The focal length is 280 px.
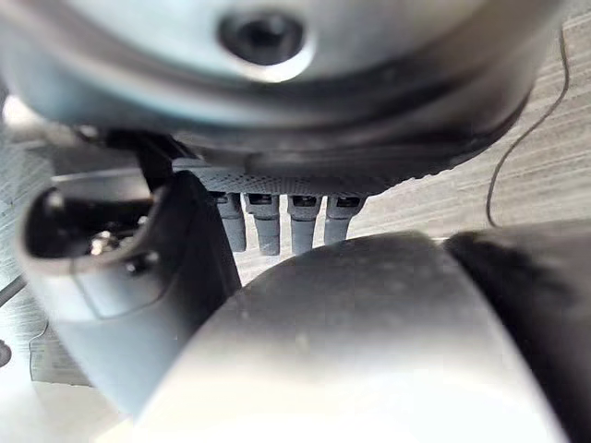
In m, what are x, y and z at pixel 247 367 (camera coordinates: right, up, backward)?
(-0.008, -0.024, -0.050)

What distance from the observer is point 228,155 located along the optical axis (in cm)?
6.4

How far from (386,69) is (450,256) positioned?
0.040 m

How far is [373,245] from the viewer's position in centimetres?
6.7

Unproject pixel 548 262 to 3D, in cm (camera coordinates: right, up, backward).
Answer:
(4.3, -0.5, -4.7)

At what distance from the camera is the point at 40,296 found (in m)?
0.049

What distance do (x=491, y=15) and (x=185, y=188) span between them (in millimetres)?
59

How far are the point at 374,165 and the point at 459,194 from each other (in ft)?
2.100

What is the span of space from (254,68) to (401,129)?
3.2 cm

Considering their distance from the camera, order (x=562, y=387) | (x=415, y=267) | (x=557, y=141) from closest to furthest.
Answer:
(x=562, y=387) < (x=415, y=267) < (x=557, y=141)

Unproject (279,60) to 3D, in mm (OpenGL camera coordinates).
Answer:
(-2, 27, -45)

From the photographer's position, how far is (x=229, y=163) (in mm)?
69

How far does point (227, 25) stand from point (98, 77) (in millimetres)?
22

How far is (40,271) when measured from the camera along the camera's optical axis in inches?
1.83

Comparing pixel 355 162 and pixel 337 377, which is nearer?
pixel 337 377

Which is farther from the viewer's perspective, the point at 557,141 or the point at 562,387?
the point at 557,141

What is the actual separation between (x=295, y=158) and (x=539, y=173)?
67.5 centimetres

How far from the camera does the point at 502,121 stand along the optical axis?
66 mm

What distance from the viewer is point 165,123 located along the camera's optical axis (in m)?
0.051

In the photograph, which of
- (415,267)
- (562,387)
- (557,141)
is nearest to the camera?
(562,387)

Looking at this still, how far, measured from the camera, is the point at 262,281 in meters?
0.069

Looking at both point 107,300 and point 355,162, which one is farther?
point 355,162

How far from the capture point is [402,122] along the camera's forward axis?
0.057 metres
